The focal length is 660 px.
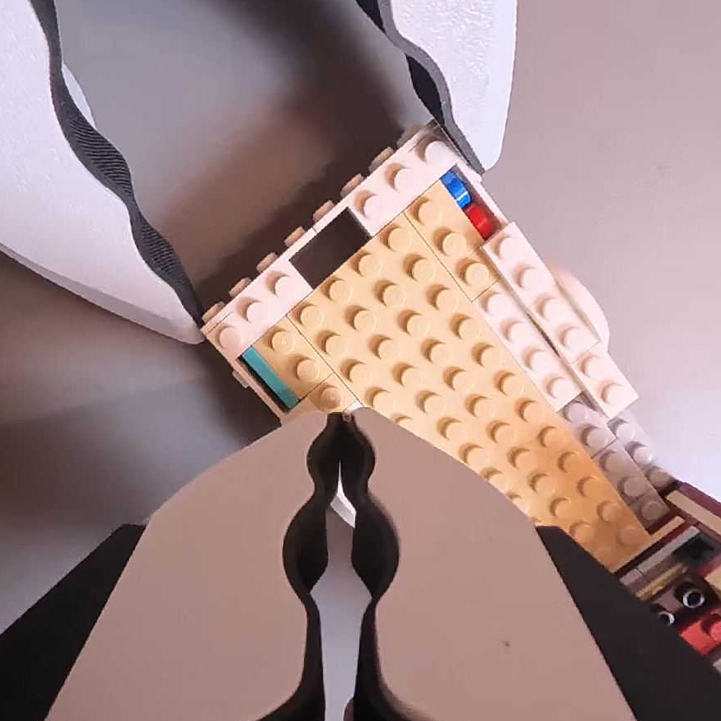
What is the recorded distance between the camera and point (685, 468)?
0.583ft

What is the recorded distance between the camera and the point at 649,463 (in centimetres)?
17.0

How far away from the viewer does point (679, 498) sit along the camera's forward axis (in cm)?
16.1

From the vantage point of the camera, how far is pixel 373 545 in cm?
9.6

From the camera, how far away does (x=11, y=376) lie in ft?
0.527

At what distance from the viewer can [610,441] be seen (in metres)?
0.158

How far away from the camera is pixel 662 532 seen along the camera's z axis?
0.156 m

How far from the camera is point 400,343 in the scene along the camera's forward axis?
0.485ft

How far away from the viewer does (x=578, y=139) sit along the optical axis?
16.5 centimetres
